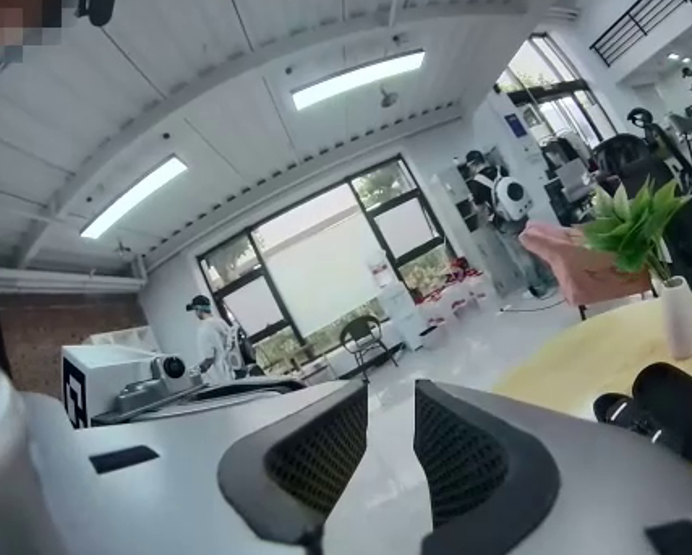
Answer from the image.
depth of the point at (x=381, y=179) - 3.5 m
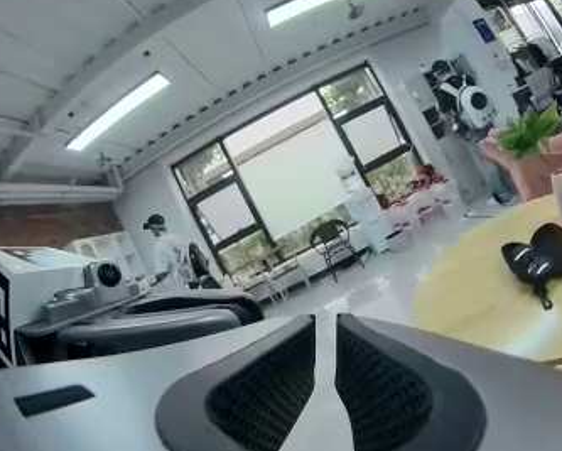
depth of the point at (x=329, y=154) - 3.6 m
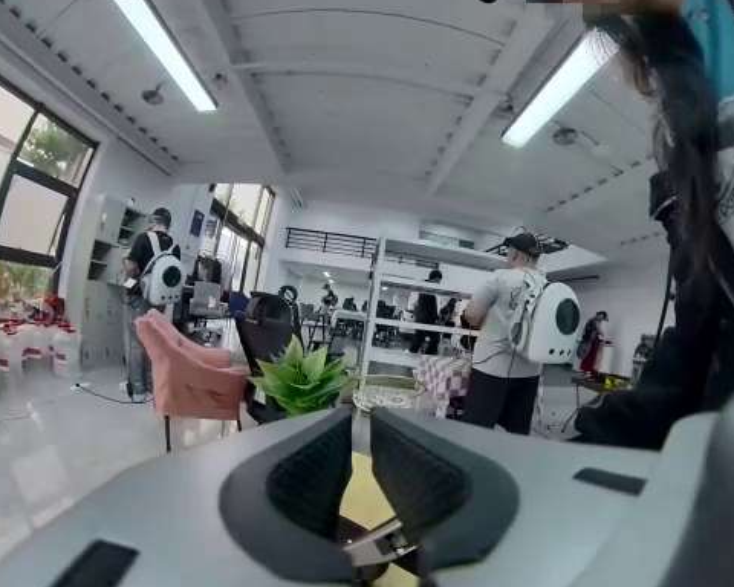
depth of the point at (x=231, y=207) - 4.8 m
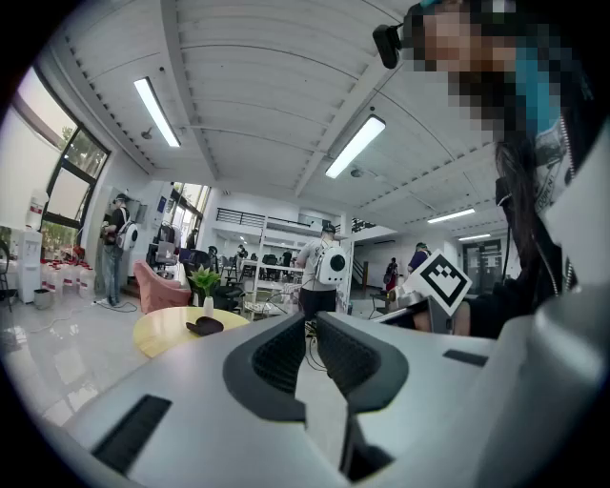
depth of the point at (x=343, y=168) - 1.9 m
